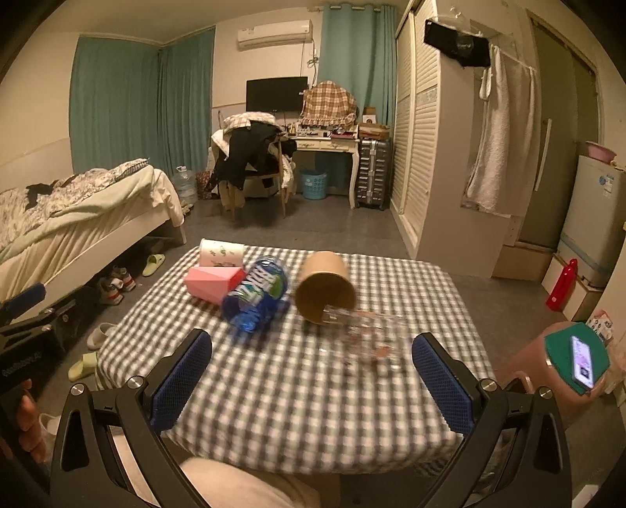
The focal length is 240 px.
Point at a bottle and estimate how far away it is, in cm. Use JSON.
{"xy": [250, 304], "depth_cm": 29.1}
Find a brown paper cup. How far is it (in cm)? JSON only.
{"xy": [324, 284], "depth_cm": 36.3}
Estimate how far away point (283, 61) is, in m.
2.07
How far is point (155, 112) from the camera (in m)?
2.44
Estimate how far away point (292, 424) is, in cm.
21.0
